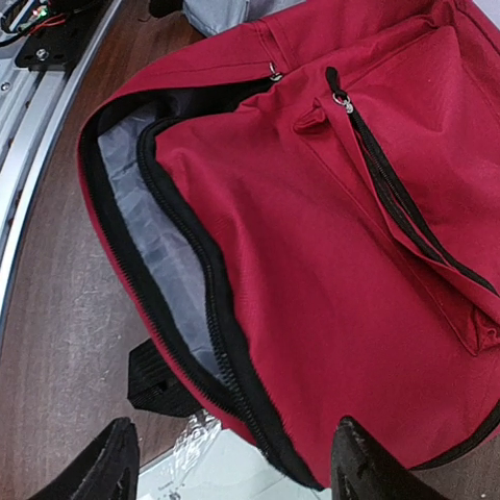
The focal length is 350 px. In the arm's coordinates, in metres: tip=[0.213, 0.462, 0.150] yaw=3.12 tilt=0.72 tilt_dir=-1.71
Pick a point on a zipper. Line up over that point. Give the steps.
Zipper: pixel (393, 193)
Going straight down, the gripper lands at: (223, 414)
Gap right in the image ≈ 0.114 m
Gap up in the image ≈ 0.119 m
Image right, in the arm's axes = (cos(yaw), sin(yaw)) = (cos(3.12), sin(3.12)) = (-1.000, 0.022)
Image up, in the arm's axes = (-sin(yaw), cos(yaw)) = (-0.022, -1.000)
Move = gap right × image right + gap up × image up = 0.114 × (-1.000, 0.022) + 0.119 × (-0.022, -1.000) = (-0.117, -0.116) m
New position = tip + move = (0.213, 0.462) + (-0.117, -0.116) = (0.096, 0.346) m
Distance to move = √((-0.117)² + (-0.116)²) = 0.165 m
Lined up already (within 0.02 m)? 0.165 ≥ 0.02, so no
